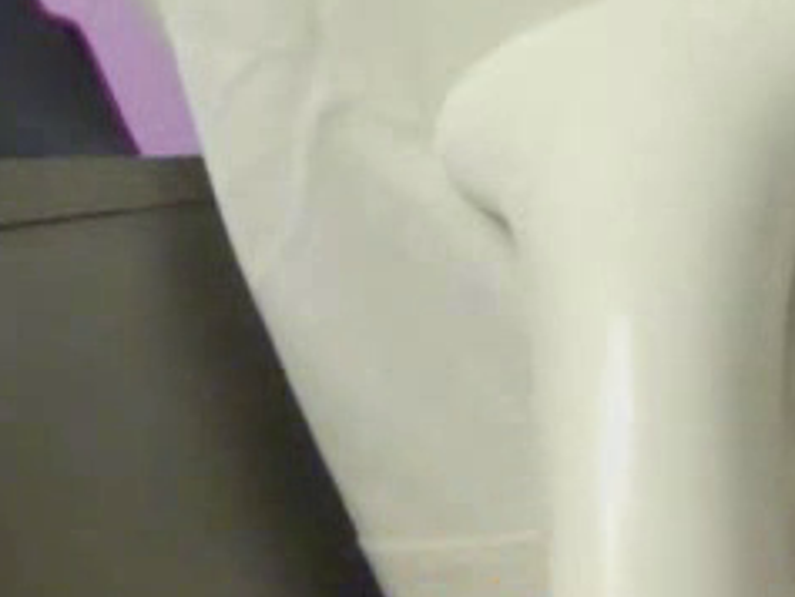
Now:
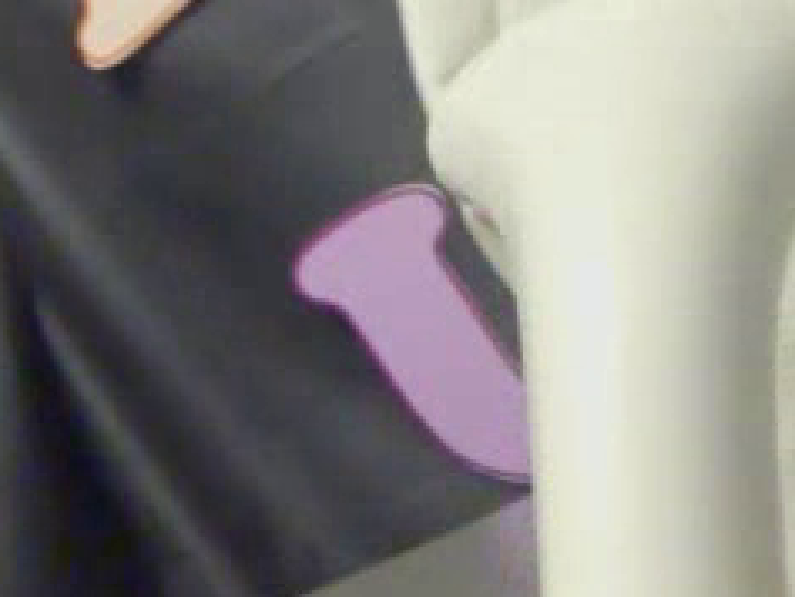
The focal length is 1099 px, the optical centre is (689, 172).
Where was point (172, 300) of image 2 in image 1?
out of view
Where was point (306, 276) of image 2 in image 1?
out of view
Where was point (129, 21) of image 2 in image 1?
out of view
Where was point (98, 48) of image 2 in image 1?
out of view
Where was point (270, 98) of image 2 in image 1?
out of view
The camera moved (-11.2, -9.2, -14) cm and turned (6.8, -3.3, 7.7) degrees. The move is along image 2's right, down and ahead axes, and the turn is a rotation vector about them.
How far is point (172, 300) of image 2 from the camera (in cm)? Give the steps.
Same point in image 1: out of view, so can't triangulate
Estimated depth ≈ 81.9 cm
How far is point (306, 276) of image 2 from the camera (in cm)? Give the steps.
Same point in image 1: out of view, so can't triangulate
Estimated depth ≈ 81.8 cm
